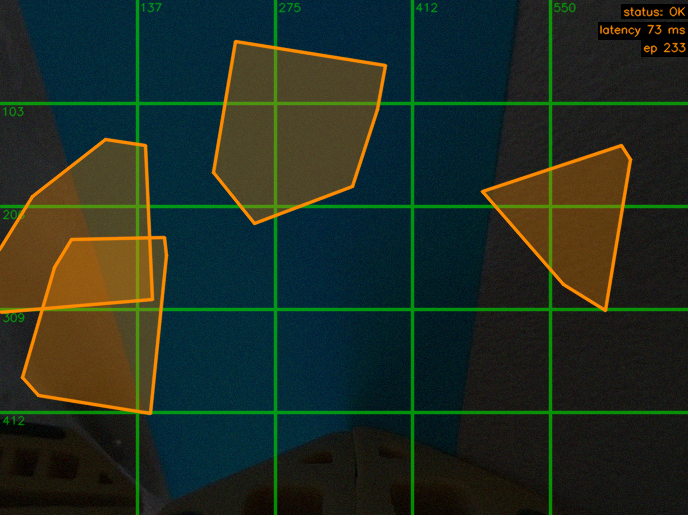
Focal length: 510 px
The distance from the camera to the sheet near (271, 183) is 78 mm.
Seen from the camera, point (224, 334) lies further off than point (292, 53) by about 41 mm.
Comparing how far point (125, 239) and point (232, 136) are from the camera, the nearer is point (232, 136).
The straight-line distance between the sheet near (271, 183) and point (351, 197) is 16 mm.
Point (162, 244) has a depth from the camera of 107 mm.
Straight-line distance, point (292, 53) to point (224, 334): 61 mm.
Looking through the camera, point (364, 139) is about 63 mm away.
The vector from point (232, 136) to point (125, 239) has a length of 51 mm.
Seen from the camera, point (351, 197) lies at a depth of 68 mm.
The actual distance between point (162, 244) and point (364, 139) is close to 61 mm.
